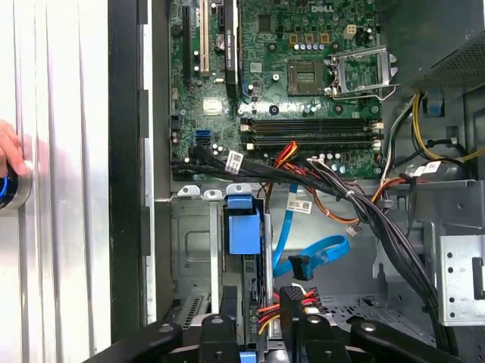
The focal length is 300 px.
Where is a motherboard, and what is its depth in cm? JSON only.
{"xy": [253, 81], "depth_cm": 35.4}
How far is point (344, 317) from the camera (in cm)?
32.0
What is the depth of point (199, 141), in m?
0.344
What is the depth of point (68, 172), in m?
0.369
